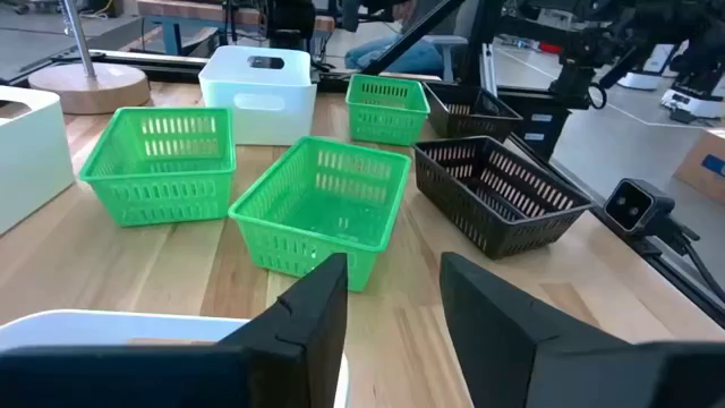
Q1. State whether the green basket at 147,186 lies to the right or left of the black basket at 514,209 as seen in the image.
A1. left

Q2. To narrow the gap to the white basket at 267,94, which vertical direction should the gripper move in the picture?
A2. up

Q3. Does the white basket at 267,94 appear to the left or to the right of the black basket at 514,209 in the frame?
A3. left

